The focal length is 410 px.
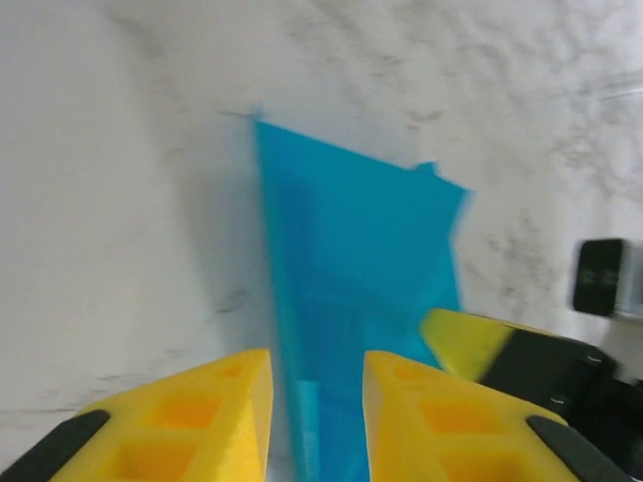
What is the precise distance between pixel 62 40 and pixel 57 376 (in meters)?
0.099

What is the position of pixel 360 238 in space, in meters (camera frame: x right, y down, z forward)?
(0.014, -0.001, 0.154)

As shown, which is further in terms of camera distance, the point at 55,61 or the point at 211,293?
the point at 211,293

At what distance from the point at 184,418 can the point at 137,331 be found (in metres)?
0.076

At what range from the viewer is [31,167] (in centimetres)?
11.5

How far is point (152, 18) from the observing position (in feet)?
0.438

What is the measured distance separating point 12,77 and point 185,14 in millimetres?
58

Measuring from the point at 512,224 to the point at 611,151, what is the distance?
0.753ft

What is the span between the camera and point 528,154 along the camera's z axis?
1.029 ft

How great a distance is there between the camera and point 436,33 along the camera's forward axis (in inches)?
9.10

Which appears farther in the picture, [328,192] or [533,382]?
[533,382]

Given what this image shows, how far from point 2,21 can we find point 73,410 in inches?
4.47

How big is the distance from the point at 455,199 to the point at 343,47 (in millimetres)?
92

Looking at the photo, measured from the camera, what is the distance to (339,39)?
18.6 cm

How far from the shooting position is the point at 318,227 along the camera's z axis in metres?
0.157

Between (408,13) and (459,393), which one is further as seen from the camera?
(408,13)

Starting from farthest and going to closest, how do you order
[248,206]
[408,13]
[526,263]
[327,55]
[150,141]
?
[526,263] → [408,13] → [327,55] → [248,206] → [150,141]

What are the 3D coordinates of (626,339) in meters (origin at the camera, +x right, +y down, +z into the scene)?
(0.152, 0.049, 0.206)

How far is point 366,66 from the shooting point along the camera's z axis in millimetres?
198

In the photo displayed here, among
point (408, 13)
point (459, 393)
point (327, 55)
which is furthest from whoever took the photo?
point (408, 13)

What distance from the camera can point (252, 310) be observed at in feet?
0.543

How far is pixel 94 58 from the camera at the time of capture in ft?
0.405

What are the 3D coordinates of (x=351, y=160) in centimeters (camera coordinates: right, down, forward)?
(1.1, -2.9, 15.0)
